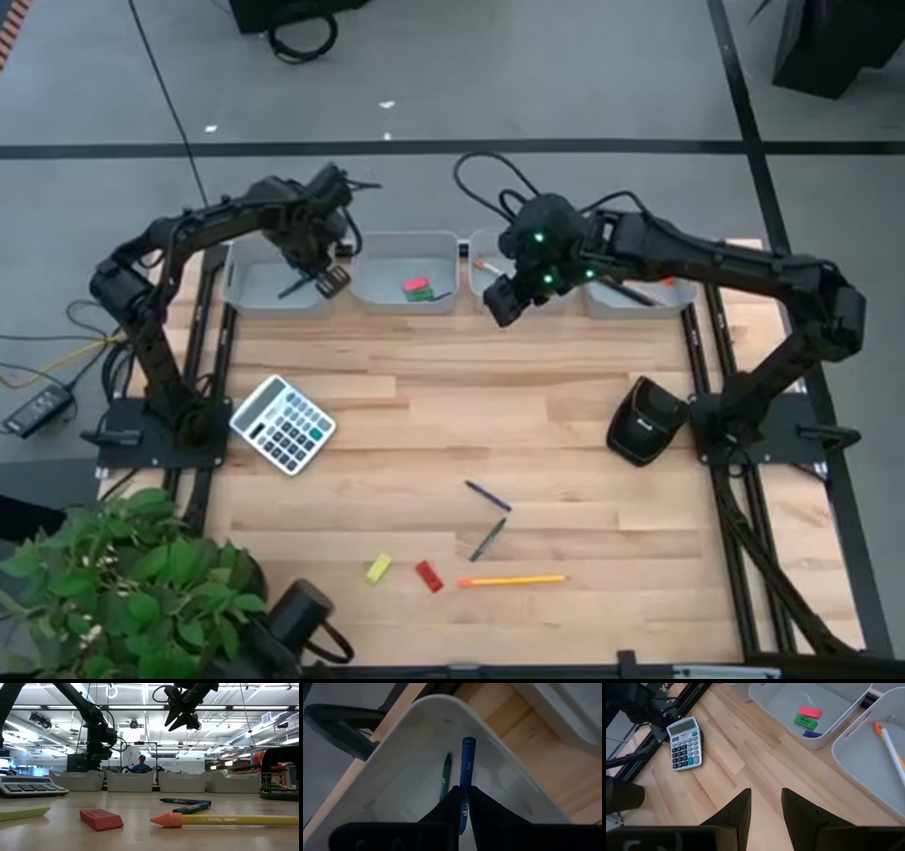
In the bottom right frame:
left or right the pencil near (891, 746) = right
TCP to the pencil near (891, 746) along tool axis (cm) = 15.6
